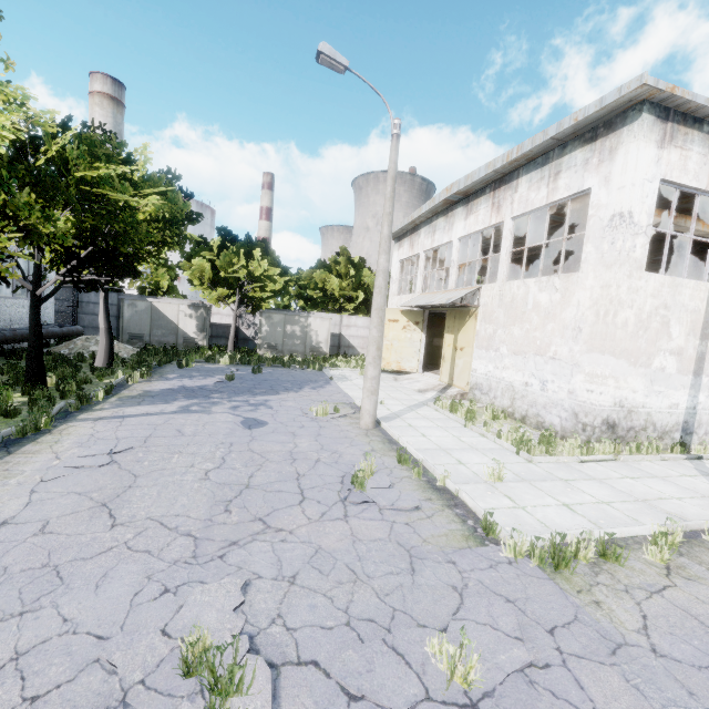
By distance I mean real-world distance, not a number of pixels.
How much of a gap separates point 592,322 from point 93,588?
12.6 m

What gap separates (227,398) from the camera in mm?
12867

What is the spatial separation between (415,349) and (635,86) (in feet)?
48.5

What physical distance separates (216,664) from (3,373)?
15455mm

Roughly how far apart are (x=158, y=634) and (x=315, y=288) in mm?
27744

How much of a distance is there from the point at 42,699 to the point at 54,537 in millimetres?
2389

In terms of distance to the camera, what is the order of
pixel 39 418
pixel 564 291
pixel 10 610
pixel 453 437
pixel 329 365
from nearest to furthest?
pixel 10 610, pixel 39 418, pixel 453 437, pixel 564 291, pixel 329 365

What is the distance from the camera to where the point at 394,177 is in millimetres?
10180

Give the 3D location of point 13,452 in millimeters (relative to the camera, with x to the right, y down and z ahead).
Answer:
(-6689, 1925, 6961)

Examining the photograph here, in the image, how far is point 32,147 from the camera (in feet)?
32.1

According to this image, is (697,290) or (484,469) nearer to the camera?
(484,469)

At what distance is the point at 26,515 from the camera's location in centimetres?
503

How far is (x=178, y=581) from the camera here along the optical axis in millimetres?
4098

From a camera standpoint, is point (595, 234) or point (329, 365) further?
point (329, 365)

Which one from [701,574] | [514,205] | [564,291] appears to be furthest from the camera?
[514,205]

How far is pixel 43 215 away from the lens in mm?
8188

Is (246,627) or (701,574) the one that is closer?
(246,627)

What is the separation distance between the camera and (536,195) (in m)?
13.3

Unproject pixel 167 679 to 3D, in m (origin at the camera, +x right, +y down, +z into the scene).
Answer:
(-1.58, 2.76, 3.01)

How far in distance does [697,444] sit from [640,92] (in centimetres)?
1082

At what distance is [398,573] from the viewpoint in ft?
15.0

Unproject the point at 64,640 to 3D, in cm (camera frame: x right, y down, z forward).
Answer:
(-266, 263, 326)

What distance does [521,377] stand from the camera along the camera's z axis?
1341 centimetres
